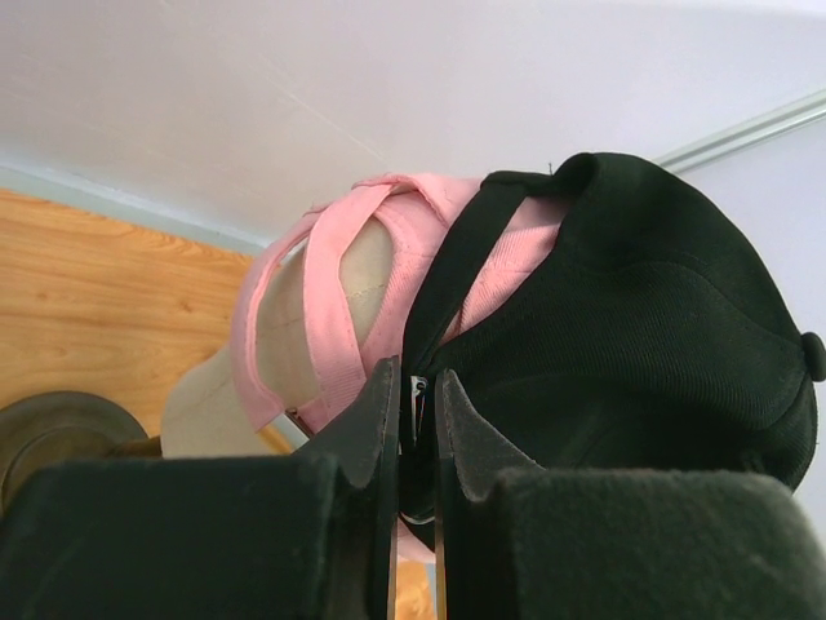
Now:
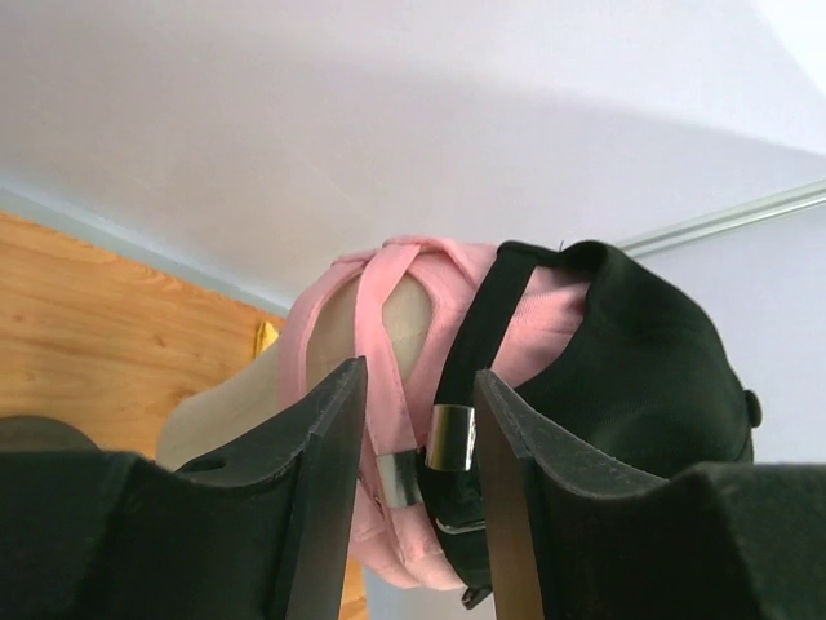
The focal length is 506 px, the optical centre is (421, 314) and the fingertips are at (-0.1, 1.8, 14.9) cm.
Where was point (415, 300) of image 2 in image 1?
[379, 247]
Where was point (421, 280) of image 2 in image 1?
[387, 224]
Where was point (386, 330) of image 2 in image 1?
[342, 284]
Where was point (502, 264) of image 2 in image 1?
[482, 198]
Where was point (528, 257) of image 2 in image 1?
[514, 187]
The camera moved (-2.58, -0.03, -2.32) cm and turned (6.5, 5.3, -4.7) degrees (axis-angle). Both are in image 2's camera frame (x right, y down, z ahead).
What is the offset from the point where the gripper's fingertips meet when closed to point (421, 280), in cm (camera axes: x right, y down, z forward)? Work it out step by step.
In image 1: (387, 224)
Lens distortion: small
Without the rotation = (387, 224) rotated by (-6.5, -5.3, 4.7) degrees = (346, 277)
Disparity in x = 346 - 421 = -75 px
Pixels from centre = 346 - 421 = -75 px
Depth = (focal length * move right - pixels from centre * move ahead) / disparity = (506 * (-2.58) - (-75) * (-2.32)) / (-75) = (-1305.48 - 174) / (-75) = -1479.48 / (-75) = 19.7 cm
Right of the camera = (x - centre x) * depth / focal length = (421 - 421) * 19.7 / 506 = 0.0 cm
Down from the camera = (y - centre y) * depth / focal length = (280 - 314) * 19.7 / 506 = -1.3 cm
From the fingertips = (right, down, depth) - fingertips = (0.0, -1.3, 19.7) - (-0.1, 1.8, 14.9) = (0.1, -3.1, 4.8) cm
Between the fingers? no
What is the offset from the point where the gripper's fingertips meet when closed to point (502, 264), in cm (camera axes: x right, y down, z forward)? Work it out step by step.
In image 1: (482, 198)
Lens distortion: small
Without the rotation = (482, 198) rotated by (-6.5, -5.3, 4.7) degrees = (441, 261)
Disparity in x = 441 - 502 = -61 px
Pixels from centre = 441 - 421 = 20 px
Depth = (focal length * move right - pixels from centre * move ahead) / disparity = (506 * (-2.58) - 20 * (-2.32)) / (-61) = (-1305.48 - (-46.4)) / (-61) = -1259.08 / (-61) = 20.6 cm
Right of the camera = (x - centre x) * depth / focal length = (502 - 421) * 20.6 / 506 = 3.3 cm
Down from the camera = (y - centre y) * depth / focal length = (264 - 314) * 20.6 / 506 = -2.0 cm
From the fingertips = (right, down, depth) - fingertips = (3.3, -2.0, 20.6) - (-0.1, 1.8, 14.9) = (3.4, -3.8, 5.7) cm
Between the fingers? no
